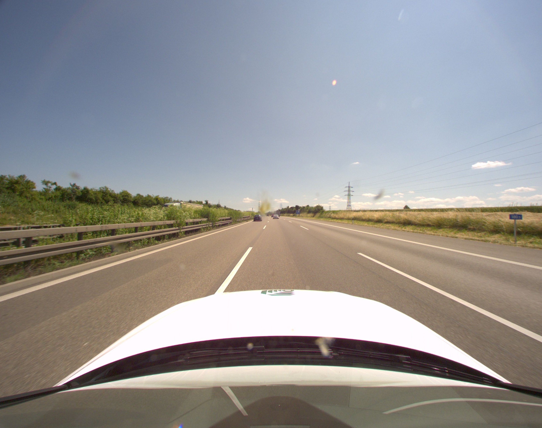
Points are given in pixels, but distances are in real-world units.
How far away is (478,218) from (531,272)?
1240 cm

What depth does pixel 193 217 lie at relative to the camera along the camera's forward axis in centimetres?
1672

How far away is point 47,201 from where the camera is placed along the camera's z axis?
2878 cm

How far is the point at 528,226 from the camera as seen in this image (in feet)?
37.3

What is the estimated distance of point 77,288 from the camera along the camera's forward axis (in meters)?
4.31

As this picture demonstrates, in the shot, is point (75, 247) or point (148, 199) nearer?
point (75, 247)

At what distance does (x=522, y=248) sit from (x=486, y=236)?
4974 millimetres

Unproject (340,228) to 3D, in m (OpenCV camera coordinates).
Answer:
(6.76, 1.56, 20.96)

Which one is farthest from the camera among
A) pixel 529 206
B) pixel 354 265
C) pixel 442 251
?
pixel 529 206

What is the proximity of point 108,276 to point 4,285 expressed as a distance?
1626mm

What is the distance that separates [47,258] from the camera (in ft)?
19.0

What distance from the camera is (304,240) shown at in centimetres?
1153

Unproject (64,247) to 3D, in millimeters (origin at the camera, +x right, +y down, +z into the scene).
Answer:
(-6051, 992, 5838)

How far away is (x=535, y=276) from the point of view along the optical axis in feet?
15.5

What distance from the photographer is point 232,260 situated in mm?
6607

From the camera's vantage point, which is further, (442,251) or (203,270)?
(442,251)

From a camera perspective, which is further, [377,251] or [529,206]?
[529,206]

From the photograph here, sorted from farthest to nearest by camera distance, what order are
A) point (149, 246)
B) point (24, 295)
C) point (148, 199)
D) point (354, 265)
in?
point (148, 199), point (149, 246), point (354, 265), point (24, 295)

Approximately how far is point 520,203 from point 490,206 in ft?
17.1

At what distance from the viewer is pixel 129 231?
9523 millimetres

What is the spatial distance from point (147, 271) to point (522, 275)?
9274 mm

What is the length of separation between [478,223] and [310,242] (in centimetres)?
1314

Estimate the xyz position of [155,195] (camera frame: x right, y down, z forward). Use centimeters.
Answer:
(-3321, -475, 5657)
